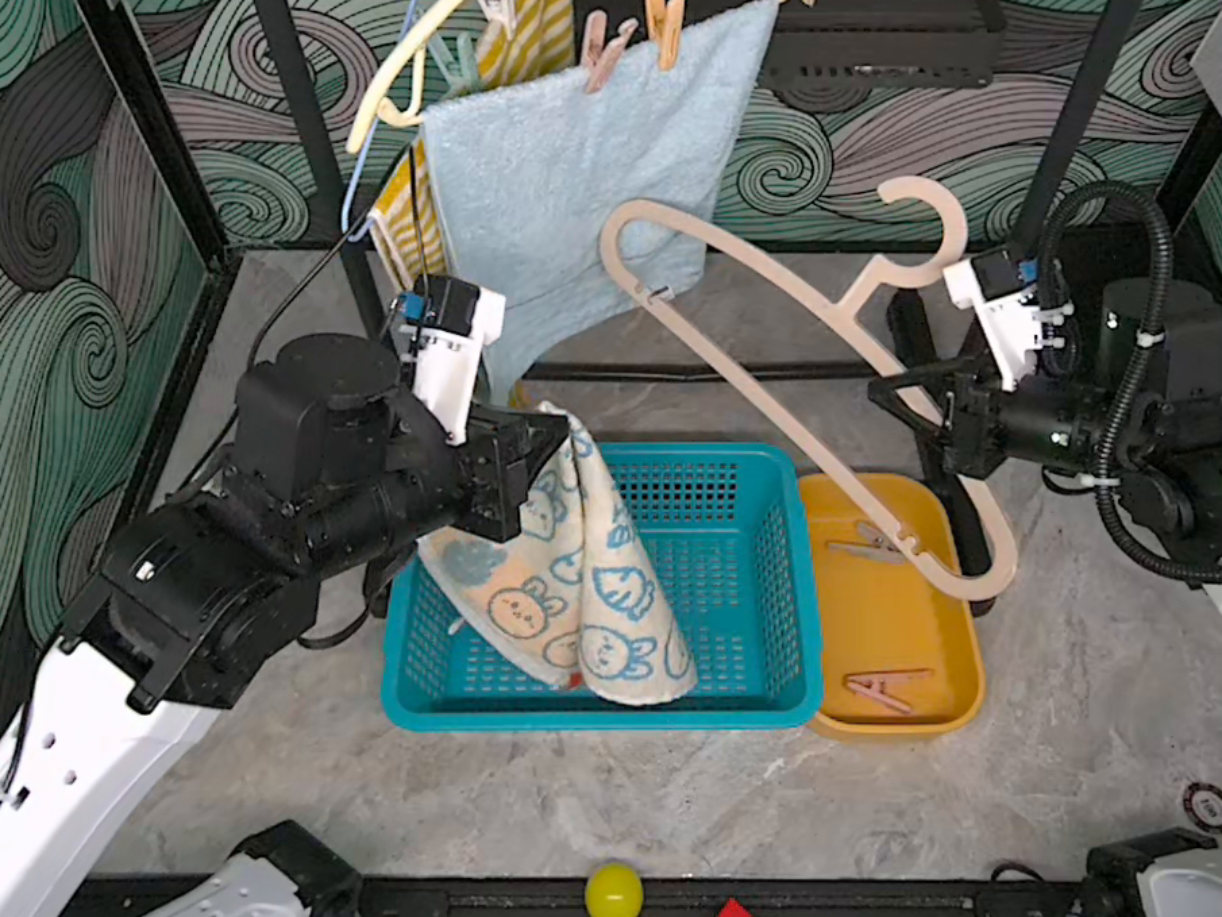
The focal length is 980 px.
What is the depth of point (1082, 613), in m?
0.93
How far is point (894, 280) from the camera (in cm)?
70.0
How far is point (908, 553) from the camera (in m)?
0.73
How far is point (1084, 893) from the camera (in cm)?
68.1
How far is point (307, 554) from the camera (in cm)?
46.0
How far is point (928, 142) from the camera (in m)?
1.17
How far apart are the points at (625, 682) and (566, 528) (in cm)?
13.5
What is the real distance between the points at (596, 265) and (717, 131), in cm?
15.5
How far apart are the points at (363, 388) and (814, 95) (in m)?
0.81
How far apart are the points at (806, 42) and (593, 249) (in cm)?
24.1
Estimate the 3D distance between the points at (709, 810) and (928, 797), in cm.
18.5
